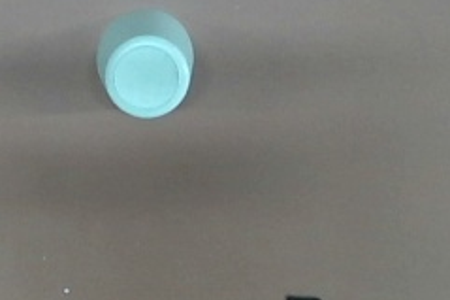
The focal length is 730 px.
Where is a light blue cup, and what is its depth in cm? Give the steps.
Position in the image: (145, 51)
Edges: (98, 64), (192, 64)
Size in the image = 192 - 98 = 94 px
True size ≈ 6.4 cm
Depth = focal length · true size / size in the image = 730 · 6.4 / 94 = 49.7 cm
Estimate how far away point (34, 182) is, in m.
0.587
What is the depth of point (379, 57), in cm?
56.9
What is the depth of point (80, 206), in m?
0.590
